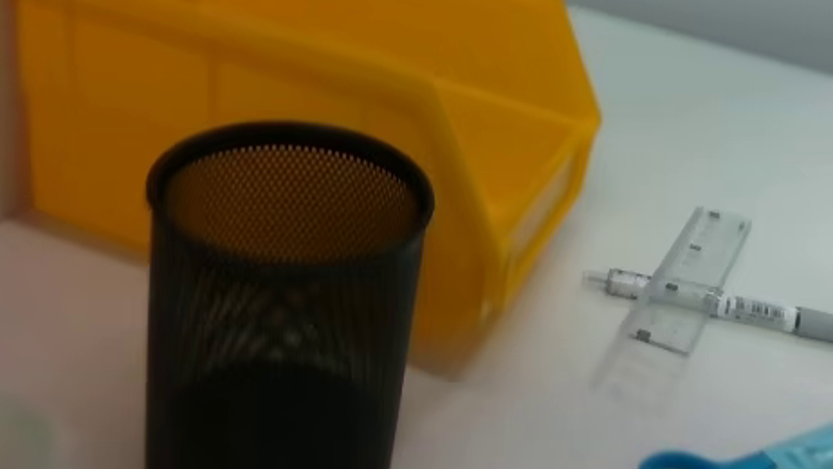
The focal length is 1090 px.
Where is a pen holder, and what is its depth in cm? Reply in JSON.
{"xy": [289, 340], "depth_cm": 30.6}
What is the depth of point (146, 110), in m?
0.423
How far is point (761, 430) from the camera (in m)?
0.426
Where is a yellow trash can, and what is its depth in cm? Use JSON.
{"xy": [334, 87], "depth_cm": 38.9}
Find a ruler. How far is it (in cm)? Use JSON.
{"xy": [686, 276], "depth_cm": 49.9}
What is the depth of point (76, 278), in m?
0.439
